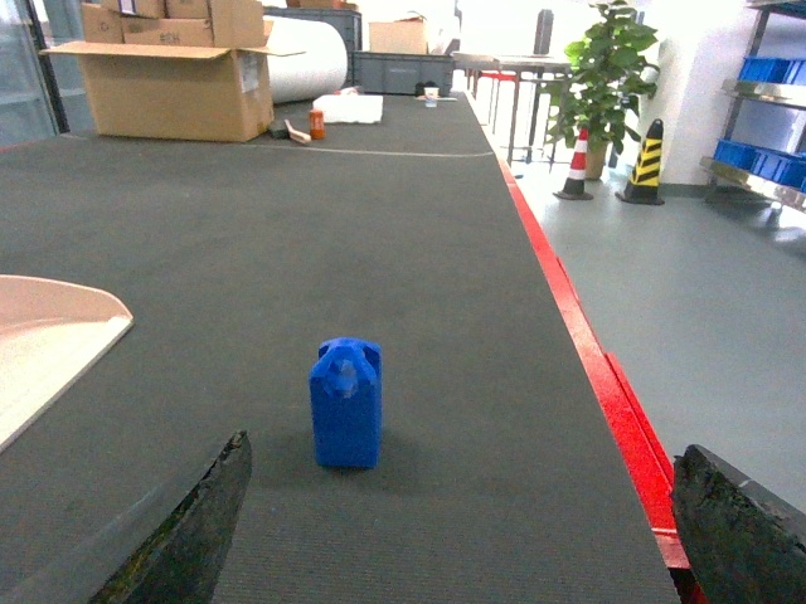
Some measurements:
Operator: Where is the red edge strip near (647,464) relative to my fingertips, in my own frame?
A. 16 centimeters to the left, 22 centimeters down and 20 centimeters forward B. 16 centimeters to the right, 22 centimeters up and 20 centimeters forward C. 16 centimeters to the right, 22 centimeters down and 20 centimeters forward D. 16 centimeters to the left, 22 centimeters up and 20 centimeters forward
Robot: C
